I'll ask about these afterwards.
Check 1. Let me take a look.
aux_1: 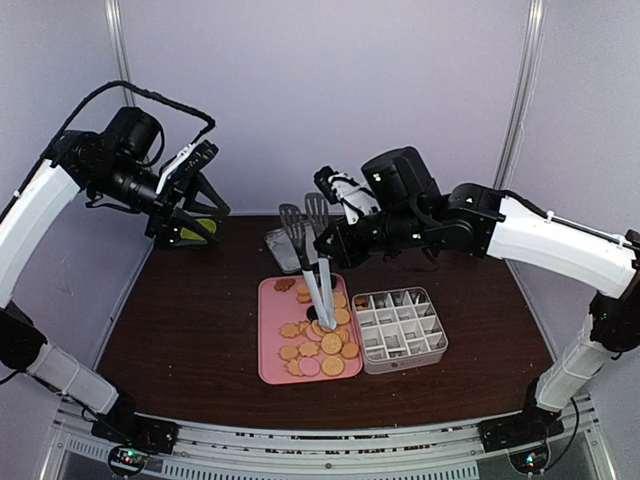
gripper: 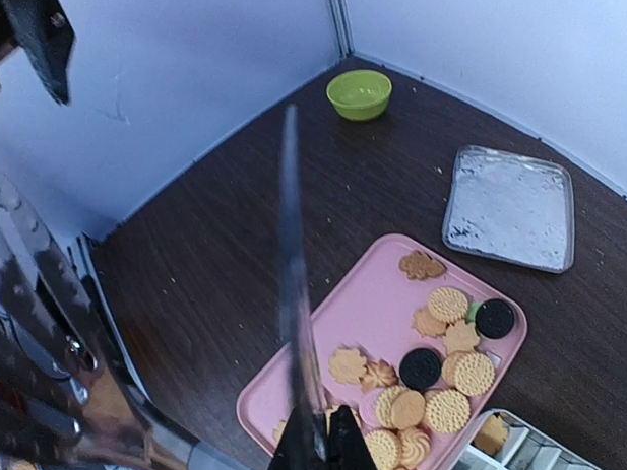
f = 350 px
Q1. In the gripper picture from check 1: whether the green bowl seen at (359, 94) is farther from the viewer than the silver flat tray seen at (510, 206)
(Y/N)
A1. Y

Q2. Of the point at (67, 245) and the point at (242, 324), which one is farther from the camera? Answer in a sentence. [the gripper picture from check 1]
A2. Of the point at (242, 324) and the point at (67, 245), the one with the larger depth is the point at (67, 245).

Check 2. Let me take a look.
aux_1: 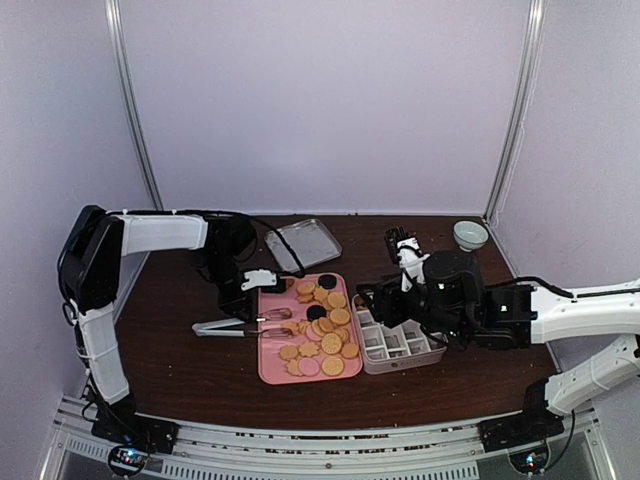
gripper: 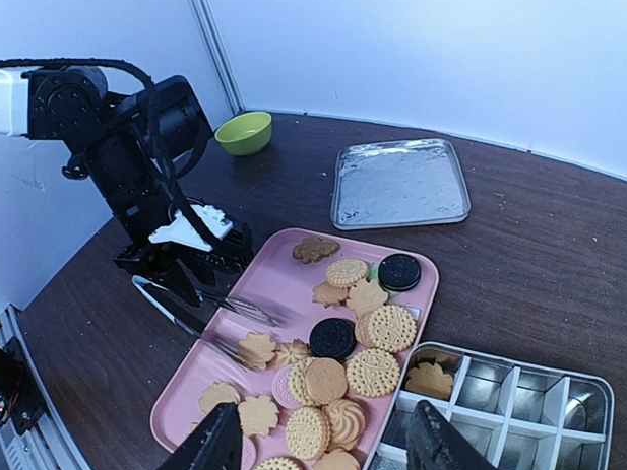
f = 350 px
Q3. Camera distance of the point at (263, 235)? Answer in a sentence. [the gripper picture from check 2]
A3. From where the picture was taken, the point at (263, 235) is about 0.474 metres away.

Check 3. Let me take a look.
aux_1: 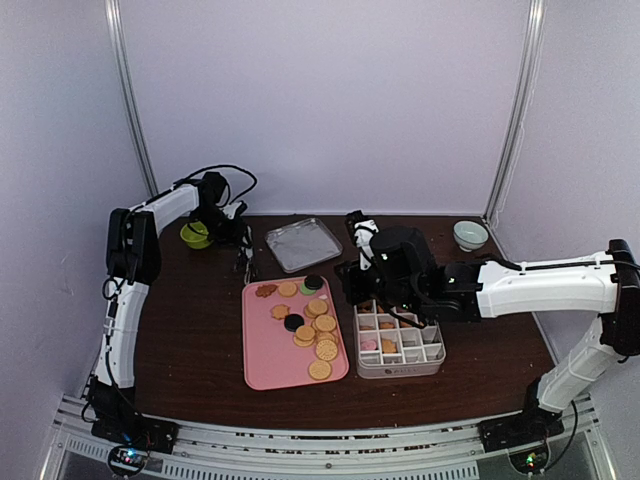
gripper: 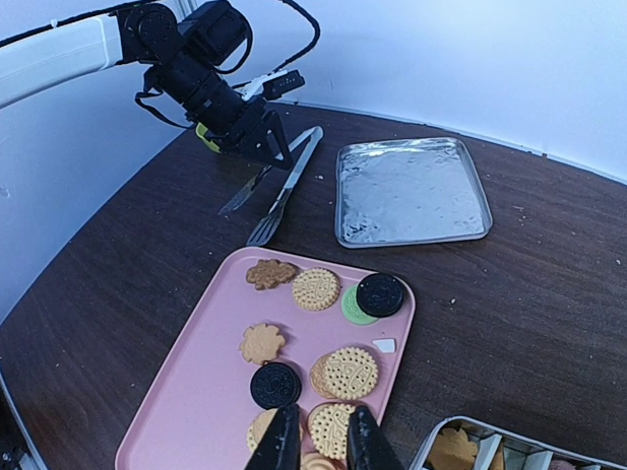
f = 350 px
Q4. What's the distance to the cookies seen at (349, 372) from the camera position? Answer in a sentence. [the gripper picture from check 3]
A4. The cookies seen at (349, 372) have a depth from the camera of 0.277 metres.

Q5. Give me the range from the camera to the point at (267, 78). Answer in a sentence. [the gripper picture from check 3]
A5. Along the camera's viewing axis, the point at (267, 78) is 0.409 metres out.

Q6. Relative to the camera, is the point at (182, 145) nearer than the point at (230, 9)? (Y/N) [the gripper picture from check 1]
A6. N

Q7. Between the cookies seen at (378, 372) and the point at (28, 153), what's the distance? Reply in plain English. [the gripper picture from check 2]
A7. Straight-line distance, the cookies seen at (378, 372) to the point at (28, 153): 0.675 metres.

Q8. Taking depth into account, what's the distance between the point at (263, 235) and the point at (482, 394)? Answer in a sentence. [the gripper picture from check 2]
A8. distance from the point at (263, 235) to the point at (482, 394) is roughly 0.338 metres

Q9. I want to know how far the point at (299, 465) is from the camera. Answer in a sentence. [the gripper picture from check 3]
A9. The image puts the point at (299, 465) at a depth of 0.062 metres.

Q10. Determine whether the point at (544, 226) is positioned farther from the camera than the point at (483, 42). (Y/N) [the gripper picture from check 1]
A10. N

